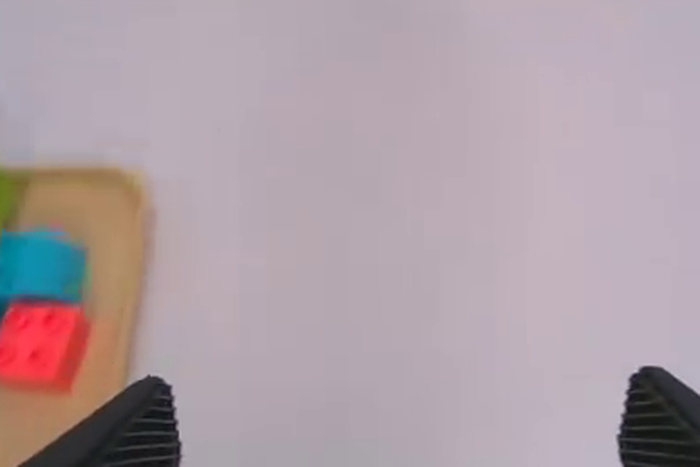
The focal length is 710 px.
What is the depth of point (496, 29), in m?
0.44
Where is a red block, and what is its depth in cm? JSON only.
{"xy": [40, 344], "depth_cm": 29.3}
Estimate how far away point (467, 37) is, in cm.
43.9
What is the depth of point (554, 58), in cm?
42.8
